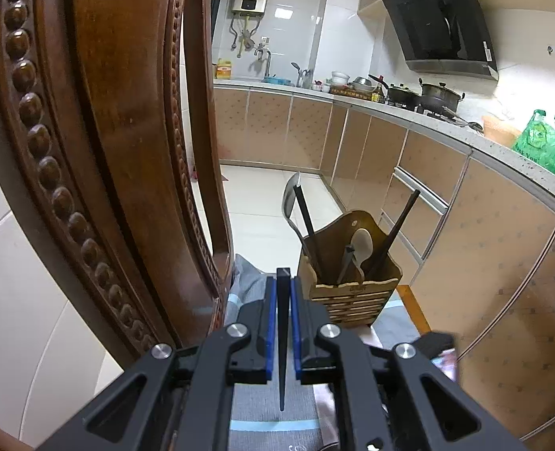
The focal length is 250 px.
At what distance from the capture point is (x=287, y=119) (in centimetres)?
202.5

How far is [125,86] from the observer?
0.110 metres

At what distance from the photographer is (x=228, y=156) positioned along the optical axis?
2.184 metres

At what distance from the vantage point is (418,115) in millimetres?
846

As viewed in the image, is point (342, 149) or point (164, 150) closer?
point (164, 150)

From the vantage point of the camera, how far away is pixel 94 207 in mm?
94

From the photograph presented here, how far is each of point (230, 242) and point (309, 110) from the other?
1932 millimetres

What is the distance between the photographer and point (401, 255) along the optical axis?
38.94 inches

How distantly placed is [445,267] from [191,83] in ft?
2.968

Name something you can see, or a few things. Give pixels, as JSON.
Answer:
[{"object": "black chopstick", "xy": [282, 346]}]

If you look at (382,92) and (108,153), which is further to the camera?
(382,92)

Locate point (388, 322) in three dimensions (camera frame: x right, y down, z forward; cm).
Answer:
(20.5, 18.1, 39.6)

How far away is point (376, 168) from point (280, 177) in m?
1.034

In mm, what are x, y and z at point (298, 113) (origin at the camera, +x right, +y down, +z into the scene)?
(185, -988, 2000)

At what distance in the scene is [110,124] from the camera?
10.2 cm

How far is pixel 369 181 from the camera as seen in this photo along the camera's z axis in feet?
4.335

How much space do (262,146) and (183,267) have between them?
208.8 centimetres

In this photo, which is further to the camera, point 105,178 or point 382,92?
point 382,92
